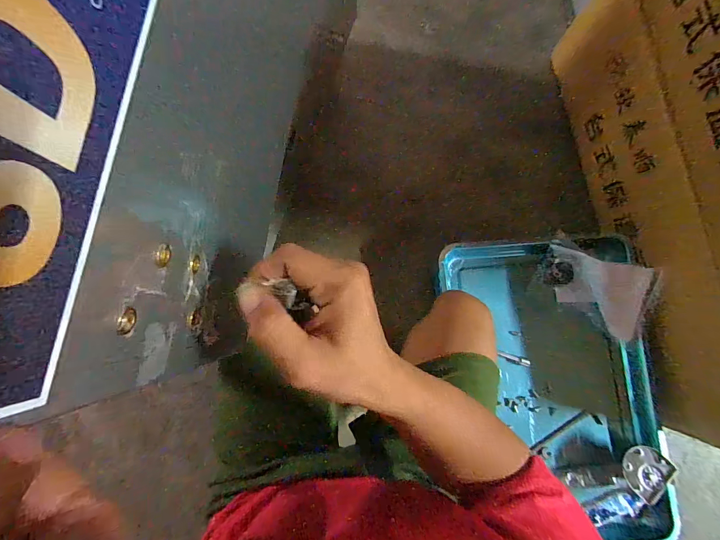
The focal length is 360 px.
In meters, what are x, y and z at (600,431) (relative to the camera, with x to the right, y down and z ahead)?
(0.472, 0.318, 0.718)

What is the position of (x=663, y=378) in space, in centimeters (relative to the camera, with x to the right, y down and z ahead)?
(58.4, 20.9, 70.4)

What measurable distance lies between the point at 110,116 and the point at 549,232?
2.502ft

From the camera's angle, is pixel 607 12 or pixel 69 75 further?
pixel 607 12

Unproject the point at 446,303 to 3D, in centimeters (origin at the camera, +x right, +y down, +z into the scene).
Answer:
(14.6, 5.7, 61.1)

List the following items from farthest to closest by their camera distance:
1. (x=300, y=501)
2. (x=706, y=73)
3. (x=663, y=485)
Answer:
(x=663, y=485) → (x=706, y=73) → (x=300, y=501)

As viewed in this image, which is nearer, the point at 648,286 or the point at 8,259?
the point at 8,259

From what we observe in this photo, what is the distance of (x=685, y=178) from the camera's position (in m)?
0.58

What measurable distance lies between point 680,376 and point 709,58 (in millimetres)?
517

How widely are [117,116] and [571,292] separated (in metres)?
0.80

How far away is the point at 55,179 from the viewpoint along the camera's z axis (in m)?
0.11

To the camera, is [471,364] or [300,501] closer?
[300,501]

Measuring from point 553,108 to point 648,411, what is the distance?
2.245 feet

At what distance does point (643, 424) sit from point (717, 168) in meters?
0.47

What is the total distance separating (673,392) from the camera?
2.275 feet

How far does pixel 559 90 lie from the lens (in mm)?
848

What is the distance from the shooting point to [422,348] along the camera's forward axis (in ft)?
2.01

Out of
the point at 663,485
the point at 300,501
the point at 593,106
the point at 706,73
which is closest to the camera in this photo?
the point at 300,501

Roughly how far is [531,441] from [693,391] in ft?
0.95

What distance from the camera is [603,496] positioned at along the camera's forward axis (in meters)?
0.67

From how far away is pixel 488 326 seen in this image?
601 millimetres

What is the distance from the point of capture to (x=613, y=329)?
2.392ft

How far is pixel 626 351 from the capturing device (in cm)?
71.4
